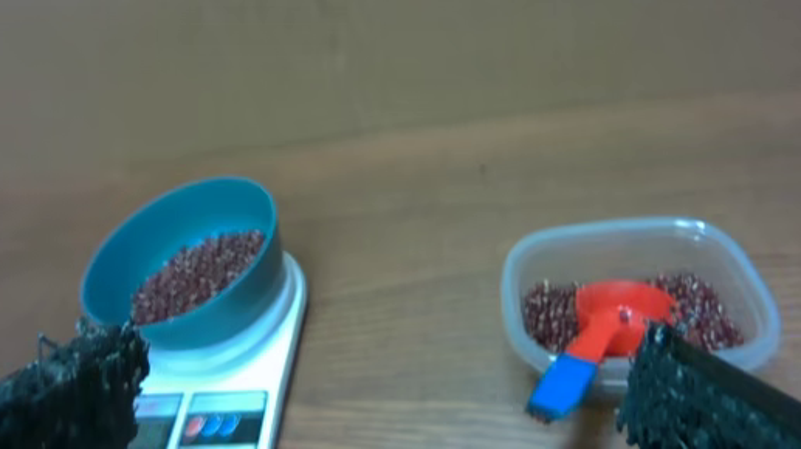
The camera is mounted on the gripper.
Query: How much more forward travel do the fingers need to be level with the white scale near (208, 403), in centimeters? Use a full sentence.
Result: Only counting the approach direction, the white scale near (208, 403) is forward of the fingertip plane by 20.6 centimeters.
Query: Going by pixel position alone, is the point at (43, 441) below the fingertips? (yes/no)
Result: Yes.
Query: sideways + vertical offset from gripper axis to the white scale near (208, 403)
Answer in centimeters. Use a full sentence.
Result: Aligning the claw with the white scale near (208, 403) in gripper coordinates takes 14.5 centimeters left and 25.8 centimeters down.
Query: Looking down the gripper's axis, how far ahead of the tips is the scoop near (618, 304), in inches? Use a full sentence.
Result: Along the gripper's pointing direction, the scoop near (618, 304) lies ahead of the fingertips by 8.1 inches.
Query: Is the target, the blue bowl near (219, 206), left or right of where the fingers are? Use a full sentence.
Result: With the gripper as reference, the blue bowl near (219, 206) sits to the left.
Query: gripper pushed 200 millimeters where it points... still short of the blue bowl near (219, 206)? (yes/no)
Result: Yes.
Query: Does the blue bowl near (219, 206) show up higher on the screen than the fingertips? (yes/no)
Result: Yes.
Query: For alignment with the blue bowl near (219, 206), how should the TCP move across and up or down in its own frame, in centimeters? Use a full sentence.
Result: To center the blue bowl near (219, 206) on the tool axis, the gripper moves 17.2 centimeters left and 16.7 centimeters down.
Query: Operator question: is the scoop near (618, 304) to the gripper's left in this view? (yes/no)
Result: No.
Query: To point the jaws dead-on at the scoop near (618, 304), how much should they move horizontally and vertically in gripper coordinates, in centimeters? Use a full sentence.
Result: In gripper coordinates, pointing the fingers straight at the scoop near (618, 304) calls for a shift of 15.6 centimeters right and 15.9 centimeters down.
